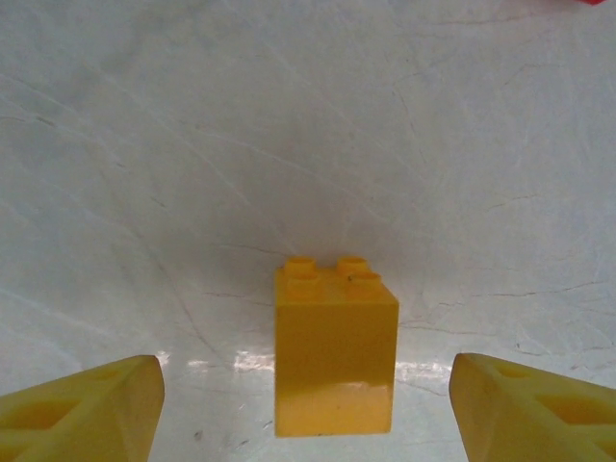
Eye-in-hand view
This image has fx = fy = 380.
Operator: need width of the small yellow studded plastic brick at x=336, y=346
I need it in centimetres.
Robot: 3.1 centimetres
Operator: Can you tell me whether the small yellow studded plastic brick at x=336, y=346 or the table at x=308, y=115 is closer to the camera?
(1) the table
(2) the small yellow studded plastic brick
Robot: 2
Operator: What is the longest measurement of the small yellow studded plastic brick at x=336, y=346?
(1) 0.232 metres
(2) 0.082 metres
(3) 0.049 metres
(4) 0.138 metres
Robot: 3
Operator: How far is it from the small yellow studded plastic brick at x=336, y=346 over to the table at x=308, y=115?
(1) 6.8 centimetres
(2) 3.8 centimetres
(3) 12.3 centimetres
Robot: 1
